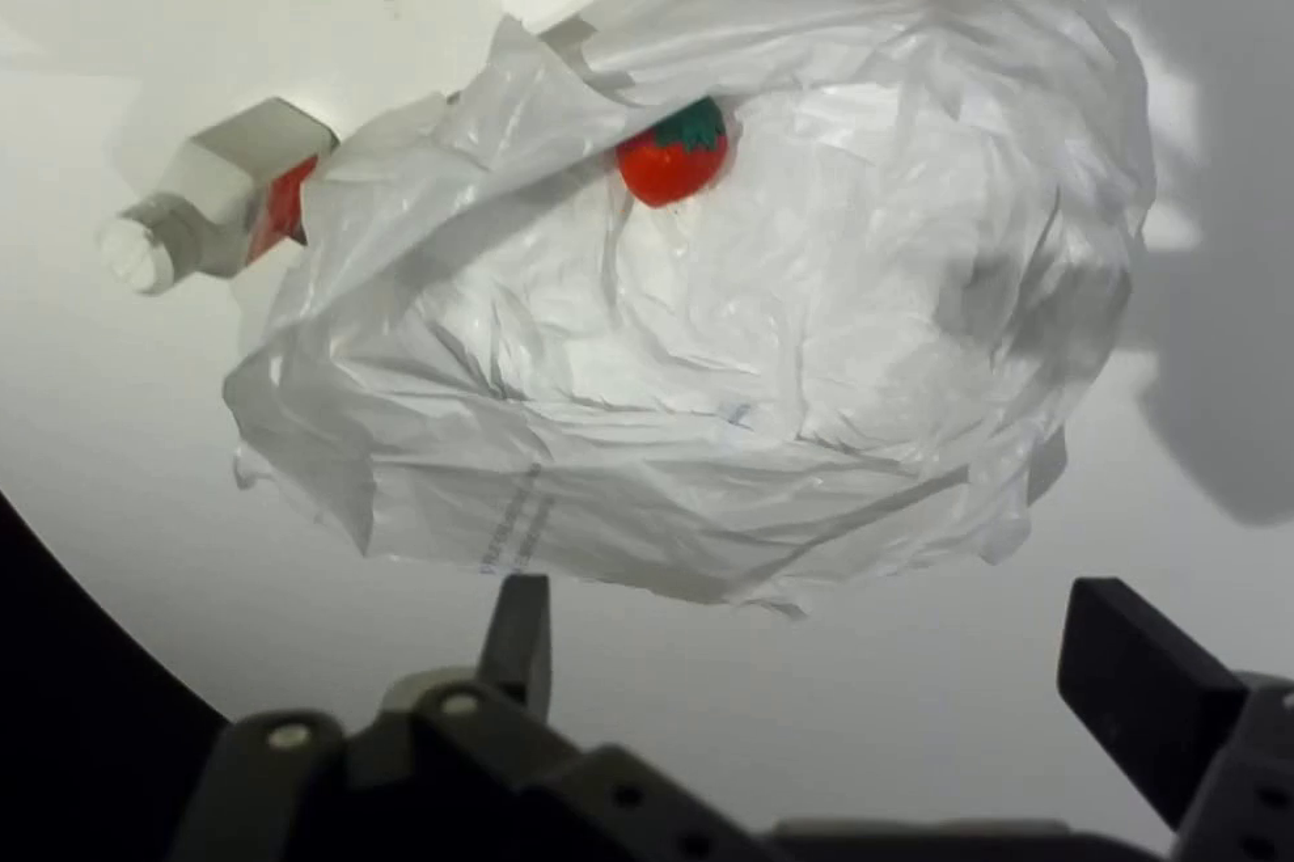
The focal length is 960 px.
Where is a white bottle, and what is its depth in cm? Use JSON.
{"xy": [214, 218], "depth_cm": 37.8}
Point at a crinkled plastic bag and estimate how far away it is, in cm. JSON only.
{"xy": [714, 397], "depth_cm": 46.2}
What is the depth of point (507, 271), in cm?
44.1
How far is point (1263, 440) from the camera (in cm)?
42.0
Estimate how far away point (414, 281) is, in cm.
45.4
